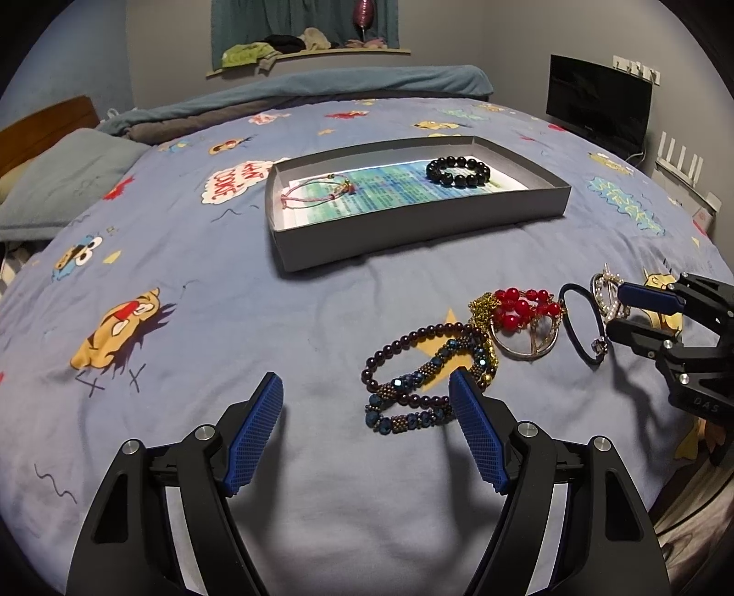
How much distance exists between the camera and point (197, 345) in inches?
6.09

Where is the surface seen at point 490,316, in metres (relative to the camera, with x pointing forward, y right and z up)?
(0.160, 0.075, -0.008)

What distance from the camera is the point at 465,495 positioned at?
103 mm

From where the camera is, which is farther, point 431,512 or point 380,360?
point 380,360

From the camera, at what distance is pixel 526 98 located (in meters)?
1.38

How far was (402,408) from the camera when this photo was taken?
133mm

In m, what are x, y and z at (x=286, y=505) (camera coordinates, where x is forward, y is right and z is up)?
(0.100, -0.037, -0.092)

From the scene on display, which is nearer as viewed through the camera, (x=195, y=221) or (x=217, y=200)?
(x=195, y=221)

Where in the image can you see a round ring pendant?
(523, 321)

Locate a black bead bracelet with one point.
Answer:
(458, 172)

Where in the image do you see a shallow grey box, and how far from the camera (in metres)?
(413, 229), 0.206 metres

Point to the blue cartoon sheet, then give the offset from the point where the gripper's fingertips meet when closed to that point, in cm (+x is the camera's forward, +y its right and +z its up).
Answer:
(183,284), offset (7.4, -15.7, 5.0)

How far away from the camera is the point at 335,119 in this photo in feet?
2.07

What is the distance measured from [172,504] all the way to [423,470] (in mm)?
130

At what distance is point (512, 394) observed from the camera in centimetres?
13.6

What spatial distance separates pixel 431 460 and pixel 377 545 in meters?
0.05

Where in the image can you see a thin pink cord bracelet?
(317, 193)

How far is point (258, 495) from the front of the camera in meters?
0.10

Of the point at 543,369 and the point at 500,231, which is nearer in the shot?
the point at 543,369

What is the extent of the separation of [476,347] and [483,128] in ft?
2.06

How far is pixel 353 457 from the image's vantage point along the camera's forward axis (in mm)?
117

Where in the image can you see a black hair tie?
[580, 321]

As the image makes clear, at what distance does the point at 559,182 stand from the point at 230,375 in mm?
349
